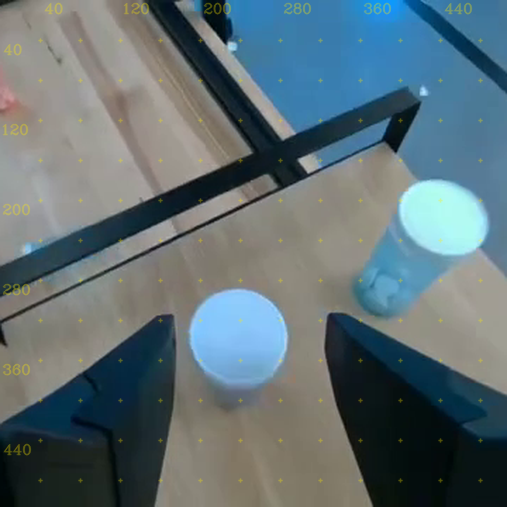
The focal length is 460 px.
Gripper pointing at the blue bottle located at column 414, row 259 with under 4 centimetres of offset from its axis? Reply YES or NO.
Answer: NO.
